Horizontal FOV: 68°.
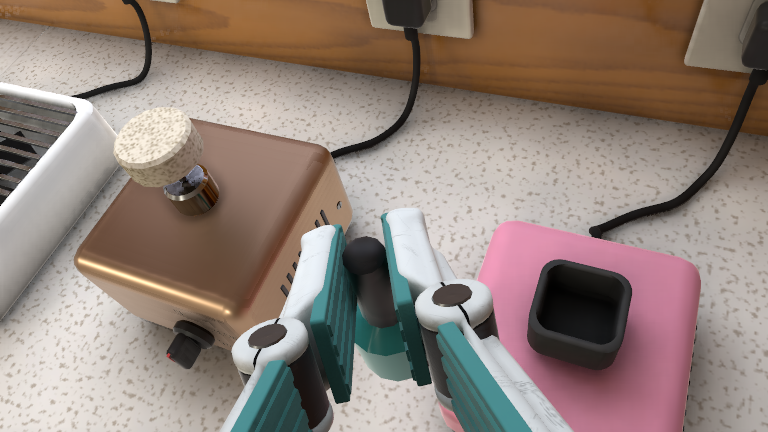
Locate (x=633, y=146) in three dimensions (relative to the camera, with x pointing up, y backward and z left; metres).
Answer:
(0.052, -0.431, -0.188)

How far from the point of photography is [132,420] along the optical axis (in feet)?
1.24

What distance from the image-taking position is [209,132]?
1.270ft

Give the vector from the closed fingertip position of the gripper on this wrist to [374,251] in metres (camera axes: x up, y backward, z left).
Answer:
(0.008, 0.008, -0.001)

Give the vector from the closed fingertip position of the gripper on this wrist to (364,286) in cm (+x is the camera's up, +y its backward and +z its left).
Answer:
(-0.3, 0.4, 0.2)

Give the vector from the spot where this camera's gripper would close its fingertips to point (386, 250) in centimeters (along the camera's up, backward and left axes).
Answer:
(0.8, 1.1, -0.5)

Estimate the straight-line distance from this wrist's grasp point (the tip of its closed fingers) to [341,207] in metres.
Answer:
0.23

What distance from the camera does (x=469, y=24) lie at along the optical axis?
42.2 cm

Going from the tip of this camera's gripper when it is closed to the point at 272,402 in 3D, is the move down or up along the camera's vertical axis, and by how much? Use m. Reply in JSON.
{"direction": "down", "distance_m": 0.018}

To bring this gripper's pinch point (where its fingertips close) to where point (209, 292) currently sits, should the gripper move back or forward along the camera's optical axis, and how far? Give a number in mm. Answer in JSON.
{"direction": "forward", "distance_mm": 145}

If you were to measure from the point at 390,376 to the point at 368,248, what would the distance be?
0.07 m

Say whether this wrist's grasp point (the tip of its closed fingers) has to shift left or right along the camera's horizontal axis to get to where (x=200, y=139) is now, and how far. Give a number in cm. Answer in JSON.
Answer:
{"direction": "left", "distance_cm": 9.8}

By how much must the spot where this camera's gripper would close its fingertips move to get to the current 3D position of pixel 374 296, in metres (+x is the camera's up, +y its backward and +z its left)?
(-0.007, -0.002, -0.001)

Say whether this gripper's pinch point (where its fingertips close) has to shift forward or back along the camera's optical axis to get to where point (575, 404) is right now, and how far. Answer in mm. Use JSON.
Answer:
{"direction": "forward", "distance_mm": 113}

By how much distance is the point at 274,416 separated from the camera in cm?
10.9

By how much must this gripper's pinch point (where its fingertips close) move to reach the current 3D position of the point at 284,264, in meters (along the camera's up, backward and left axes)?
(-0.011, -0.168, 0.055)

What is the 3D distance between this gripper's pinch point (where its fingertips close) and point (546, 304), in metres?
0.17

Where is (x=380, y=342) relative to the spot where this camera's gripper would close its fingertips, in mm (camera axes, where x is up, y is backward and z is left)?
(-25, -20, -3)
